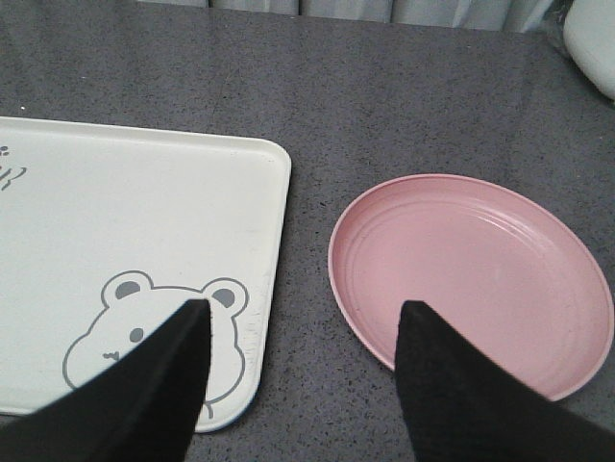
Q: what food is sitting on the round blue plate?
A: the plate is actually pink, and there's no food on it.
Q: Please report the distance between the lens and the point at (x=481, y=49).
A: 62.5 cm
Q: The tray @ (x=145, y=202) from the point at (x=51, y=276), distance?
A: 9.2 cm
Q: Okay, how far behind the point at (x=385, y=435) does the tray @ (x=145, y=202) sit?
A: 11.5 cm
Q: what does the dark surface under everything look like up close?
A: it's dark grey with fine, lighter speckles all over.
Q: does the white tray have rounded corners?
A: yes, its corners are rounded.
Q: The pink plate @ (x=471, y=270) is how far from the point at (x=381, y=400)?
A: 12.6 cm
